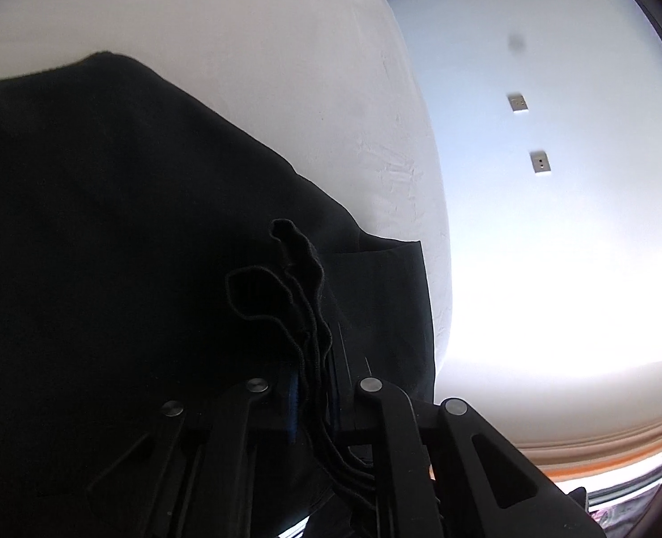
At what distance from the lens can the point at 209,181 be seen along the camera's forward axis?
13.7 cm

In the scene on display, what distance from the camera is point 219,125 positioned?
13.8cm

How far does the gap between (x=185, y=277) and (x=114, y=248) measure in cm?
4.1

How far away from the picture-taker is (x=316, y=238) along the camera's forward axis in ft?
0.684

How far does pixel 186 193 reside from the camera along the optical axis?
0.125m

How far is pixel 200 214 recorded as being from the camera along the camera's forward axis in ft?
0.434

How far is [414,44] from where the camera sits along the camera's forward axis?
4.444ft

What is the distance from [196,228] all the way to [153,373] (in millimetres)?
78

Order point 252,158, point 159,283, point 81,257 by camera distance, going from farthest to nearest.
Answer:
point 252,158
point 159,283
point 81,257

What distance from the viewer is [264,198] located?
16.9cm

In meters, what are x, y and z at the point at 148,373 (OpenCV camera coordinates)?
(-0.087, 0.051, 0.104)

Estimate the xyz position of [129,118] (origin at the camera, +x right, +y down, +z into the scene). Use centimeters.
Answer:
(-9.9, -7.4, 9.4)

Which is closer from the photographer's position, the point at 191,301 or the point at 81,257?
the point at 81,257

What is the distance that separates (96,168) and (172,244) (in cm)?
5.6

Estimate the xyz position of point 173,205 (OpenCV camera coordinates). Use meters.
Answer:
(-0.079, -0.032, 0.120)

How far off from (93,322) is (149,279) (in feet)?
0.118

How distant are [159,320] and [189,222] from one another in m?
0.052

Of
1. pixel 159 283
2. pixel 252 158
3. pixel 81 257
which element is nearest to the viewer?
pixel 81 257

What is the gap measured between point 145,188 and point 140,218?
0.60 inches

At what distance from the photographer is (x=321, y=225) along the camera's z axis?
0.212 metres

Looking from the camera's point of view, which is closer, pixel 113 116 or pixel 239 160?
pixel 113 116

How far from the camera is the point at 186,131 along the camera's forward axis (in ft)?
0.402
